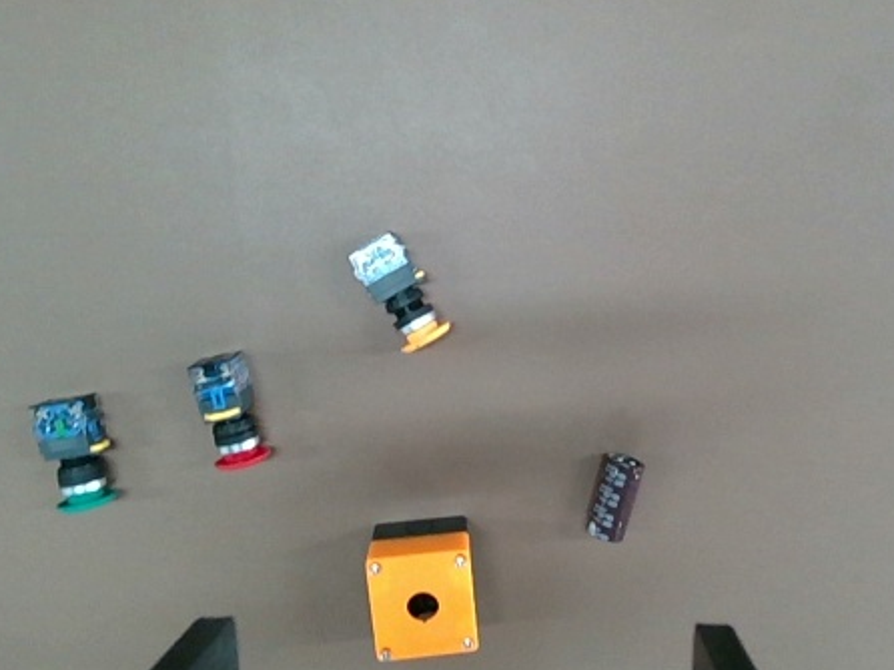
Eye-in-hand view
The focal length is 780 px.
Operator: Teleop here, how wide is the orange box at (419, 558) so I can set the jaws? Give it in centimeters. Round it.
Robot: Somewhere near 7 centimeters.
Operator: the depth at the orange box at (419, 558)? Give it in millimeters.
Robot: Looks like 533 millimeters.
